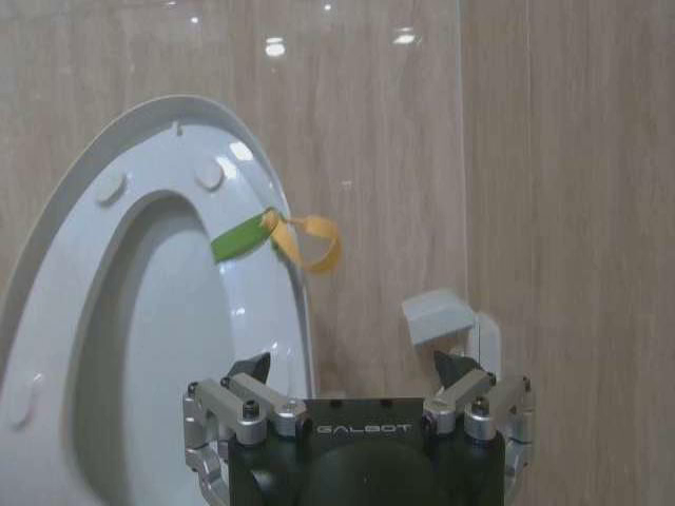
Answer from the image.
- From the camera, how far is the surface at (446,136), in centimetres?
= 75.0
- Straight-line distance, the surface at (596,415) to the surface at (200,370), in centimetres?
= 48.6
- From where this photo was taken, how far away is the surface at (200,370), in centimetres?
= 47.1
